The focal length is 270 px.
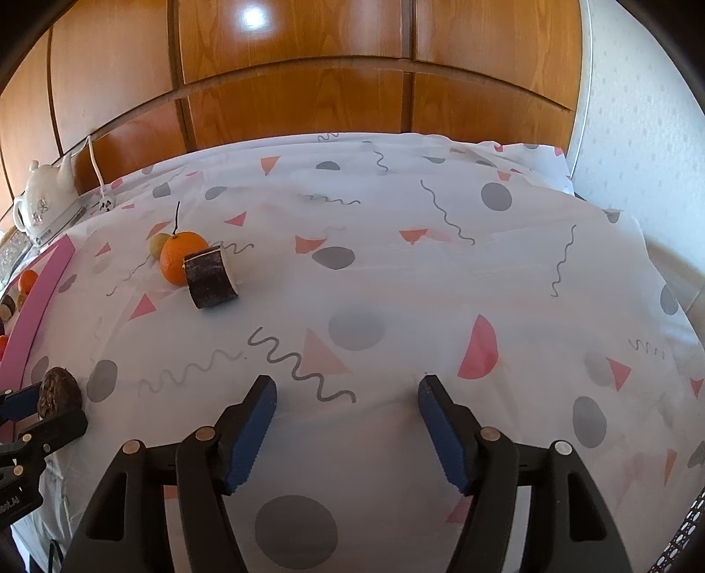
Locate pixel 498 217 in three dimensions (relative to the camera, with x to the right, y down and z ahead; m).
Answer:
(0.133, -0.079, 0.201)

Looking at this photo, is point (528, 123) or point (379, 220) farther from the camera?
point (528, 123)

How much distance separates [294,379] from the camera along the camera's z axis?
0.410ft

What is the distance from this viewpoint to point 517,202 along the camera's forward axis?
0.656ft

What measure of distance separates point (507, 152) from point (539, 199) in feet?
0.696

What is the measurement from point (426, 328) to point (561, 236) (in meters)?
0.166

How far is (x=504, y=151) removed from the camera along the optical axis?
33.0cm

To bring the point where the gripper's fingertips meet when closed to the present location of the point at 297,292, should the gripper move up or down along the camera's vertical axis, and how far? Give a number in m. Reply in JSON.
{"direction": "up", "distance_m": 0.046}

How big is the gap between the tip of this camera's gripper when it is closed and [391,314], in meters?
0.045

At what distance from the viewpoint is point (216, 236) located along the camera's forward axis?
0.218 m

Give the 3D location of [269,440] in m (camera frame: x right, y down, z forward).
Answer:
(-0.033, 0.056, 0.102)

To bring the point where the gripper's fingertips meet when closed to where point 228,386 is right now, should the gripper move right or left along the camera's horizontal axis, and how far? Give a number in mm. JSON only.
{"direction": "left", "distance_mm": 60}

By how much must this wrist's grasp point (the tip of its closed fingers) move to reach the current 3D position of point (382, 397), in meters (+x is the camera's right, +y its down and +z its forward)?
(0.015, 0.004, -0.013)

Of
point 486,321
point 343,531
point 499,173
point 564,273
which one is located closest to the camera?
point 343,531

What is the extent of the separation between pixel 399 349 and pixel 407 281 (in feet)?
0.173

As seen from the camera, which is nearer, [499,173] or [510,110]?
[499,173]

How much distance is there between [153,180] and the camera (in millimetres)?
356

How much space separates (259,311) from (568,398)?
0.612 ft

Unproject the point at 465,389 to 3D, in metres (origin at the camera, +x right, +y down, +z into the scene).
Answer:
(0.057, 0.040, 0.117)

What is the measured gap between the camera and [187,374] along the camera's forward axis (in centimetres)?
12.5

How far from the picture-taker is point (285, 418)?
11.0cm

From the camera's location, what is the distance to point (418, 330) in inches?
5.59

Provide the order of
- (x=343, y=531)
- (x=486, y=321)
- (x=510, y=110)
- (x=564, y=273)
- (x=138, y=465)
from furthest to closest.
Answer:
(x=510, y=110)
(x=564, y=273)
(x=486, y=321)
(x=343, y=531)
(x=138, y=465)

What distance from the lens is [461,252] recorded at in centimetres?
18.8

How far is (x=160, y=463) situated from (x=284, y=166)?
12.48 inches

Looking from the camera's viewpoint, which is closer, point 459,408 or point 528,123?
point 459,408

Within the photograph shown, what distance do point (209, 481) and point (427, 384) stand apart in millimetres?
87
